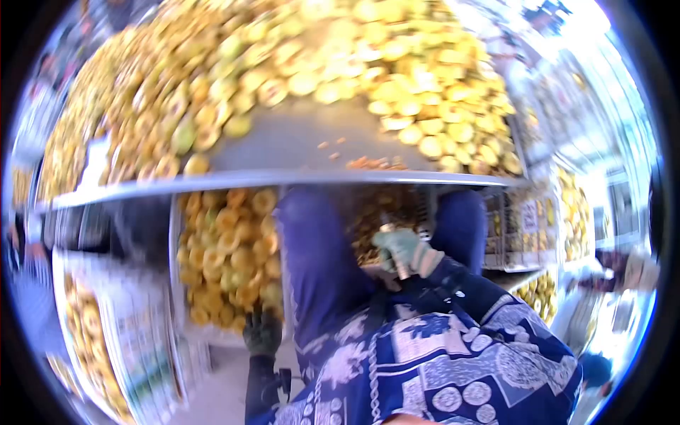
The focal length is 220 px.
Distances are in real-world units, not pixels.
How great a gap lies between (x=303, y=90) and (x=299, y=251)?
37.5 cm

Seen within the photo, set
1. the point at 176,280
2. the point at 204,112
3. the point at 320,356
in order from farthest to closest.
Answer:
the point at 176,280 > the point at 204,112 > the point at 320,356

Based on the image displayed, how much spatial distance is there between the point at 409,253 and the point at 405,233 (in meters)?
0.041

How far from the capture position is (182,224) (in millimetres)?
539

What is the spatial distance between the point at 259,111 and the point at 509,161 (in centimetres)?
73.0

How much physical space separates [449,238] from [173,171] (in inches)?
25.67

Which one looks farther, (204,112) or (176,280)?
(176,280)

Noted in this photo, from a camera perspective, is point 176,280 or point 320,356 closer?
point 320,356

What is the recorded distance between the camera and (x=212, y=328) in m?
0.507

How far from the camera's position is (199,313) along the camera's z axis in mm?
493

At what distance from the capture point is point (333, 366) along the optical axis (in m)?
0.243

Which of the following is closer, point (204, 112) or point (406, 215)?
point (204, 112)

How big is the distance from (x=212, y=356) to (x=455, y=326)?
932 millimetres

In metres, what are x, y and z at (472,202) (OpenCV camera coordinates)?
(0.335, -0.020, 0.447)

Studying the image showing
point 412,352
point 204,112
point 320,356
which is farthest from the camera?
point 204,112

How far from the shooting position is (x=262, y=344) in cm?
44.3

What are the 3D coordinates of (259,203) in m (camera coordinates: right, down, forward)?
(-0.200, -0.019, 0.570)

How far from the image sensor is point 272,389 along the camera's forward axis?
1.137 feet

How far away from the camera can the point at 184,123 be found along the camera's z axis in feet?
1.291

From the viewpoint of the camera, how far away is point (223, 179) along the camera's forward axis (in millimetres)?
440

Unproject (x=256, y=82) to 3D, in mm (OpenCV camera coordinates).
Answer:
(-187, -310, 436)

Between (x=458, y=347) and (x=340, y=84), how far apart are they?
1.798 ft

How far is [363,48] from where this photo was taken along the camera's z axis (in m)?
0.381
